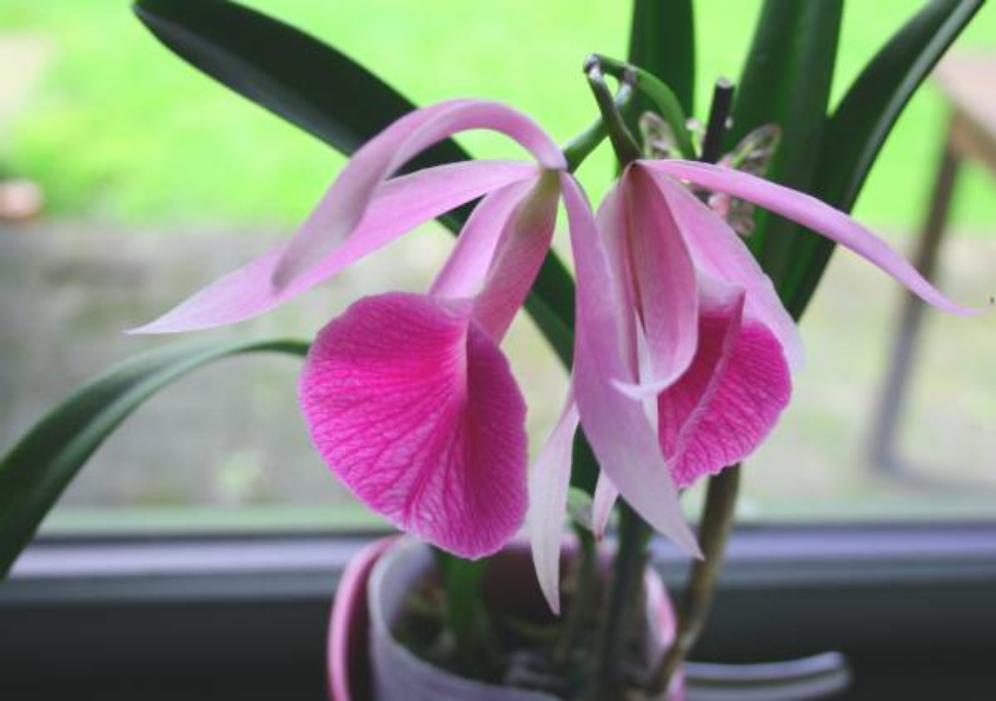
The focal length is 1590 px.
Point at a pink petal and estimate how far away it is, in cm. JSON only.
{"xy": [367, 238], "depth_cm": 31.7}
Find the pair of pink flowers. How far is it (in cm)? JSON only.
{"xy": [449, 359], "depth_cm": 31.1}
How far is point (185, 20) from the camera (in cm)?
35.1
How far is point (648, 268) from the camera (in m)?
0.323
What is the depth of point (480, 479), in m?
0.312
